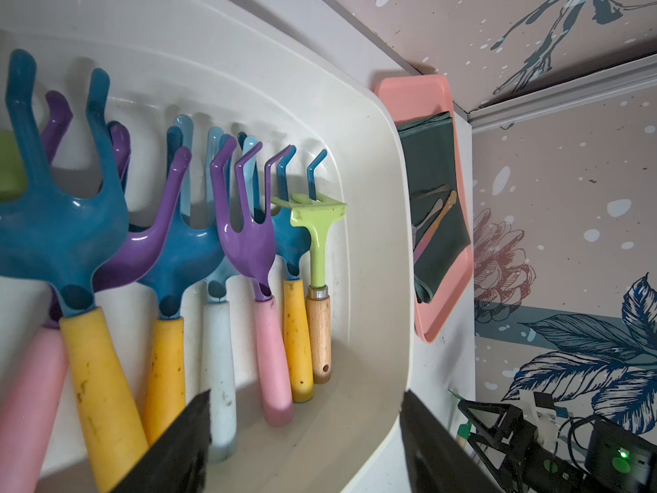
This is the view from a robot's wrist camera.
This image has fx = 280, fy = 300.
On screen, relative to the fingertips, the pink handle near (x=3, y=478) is lower.
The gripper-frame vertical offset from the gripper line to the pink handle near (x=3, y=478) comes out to 5.3cm down.
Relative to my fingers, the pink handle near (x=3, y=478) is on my left.
